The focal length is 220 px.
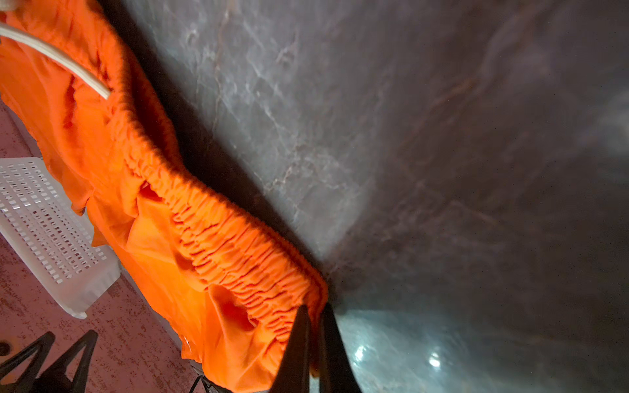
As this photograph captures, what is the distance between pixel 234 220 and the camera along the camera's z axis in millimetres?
89

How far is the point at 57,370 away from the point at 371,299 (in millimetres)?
478

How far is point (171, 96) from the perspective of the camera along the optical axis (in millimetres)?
98

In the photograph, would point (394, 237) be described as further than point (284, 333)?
No

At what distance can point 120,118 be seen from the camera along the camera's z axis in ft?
0.28

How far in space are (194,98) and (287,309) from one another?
0.295 ft

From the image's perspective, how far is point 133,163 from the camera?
0.317 feet

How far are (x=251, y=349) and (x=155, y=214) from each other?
0.269ft

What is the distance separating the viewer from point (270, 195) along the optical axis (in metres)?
0.09

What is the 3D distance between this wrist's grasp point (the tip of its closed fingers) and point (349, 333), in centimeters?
2.2

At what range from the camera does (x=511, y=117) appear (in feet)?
0.13

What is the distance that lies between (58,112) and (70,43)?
0.07 m

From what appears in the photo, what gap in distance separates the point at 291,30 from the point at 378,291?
0.08 m

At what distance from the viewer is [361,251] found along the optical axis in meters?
0.07

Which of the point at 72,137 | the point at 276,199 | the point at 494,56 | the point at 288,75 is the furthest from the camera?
the point at 72,137

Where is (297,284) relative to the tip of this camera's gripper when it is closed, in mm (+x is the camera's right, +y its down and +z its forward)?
(-4, -16, -7)

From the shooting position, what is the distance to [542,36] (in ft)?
0.11

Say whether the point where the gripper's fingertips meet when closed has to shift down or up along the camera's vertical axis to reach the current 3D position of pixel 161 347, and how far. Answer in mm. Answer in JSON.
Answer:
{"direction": "down", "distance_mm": 397}

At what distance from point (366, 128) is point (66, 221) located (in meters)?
0.66

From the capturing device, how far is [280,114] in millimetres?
68

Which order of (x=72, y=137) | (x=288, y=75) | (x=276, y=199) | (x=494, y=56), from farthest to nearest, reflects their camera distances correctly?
(x=72, y=137) → (x=276, y=199) → (x=288, y=75) → (x=494, y=56)

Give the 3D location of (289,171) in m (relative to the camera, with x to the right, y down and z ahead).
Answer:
(-0.007, -0.006, 0.077)

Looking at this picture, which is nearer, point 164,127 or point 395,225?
point 395,225

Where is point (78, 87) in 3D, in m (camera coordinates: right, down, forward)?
(-0.116, -0.049, 0.110)

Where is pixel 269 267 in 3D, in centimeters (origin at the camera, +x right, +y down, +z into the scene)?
(-1.7, 2.9, 9.0)

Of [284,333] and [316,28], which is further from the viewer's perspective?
[284,333]

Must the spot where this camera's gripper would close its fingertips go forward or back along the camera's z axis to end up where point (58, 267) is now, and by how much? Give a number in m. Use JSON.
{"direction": "forward", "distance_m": 0.321}
